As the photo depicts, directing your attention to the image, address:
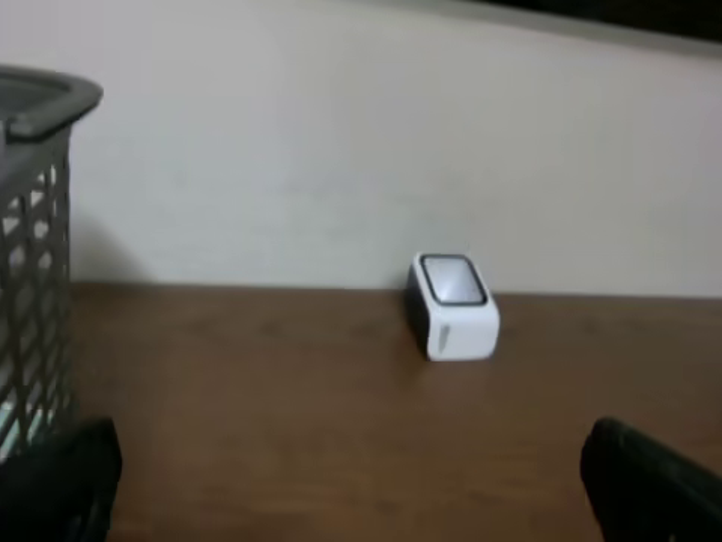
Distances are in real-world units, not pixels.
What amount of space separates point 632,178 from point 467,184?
0.250 m

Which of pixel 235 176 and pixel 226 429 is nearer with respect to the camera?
pixel 226 429

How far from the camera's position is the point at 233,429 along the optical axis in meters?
0.437

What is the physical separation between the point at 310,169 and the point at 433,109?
0.167 metres

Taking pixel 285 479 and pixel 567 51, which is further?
pixel 567 51

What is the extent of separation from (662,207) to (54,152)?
2.556ft

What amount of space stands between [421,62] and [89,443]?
0.568 meters

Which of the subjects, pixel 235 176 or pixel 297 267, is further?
pixel 297 267

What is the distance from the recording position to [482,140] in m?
0.629

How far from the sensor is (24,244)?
24.4cm

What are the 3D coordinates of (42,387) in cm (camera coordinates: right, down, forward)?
(-20.3, 7.4, 30.4)

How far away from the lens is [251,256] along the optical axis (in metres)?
0.642

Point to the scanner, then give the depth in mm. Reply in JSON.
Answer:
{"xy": [455, 306], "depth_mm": 565}

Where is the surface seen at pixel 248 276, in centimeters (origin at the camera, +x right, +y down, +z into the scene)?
(-15.1, 0.7, 65.5)

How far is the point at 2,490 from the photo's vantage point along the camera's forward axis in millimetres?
66

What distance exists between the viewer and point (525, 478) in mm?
439

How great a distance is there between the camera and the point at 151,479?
379 mm

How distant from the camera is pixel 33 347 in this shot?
0.276 metres
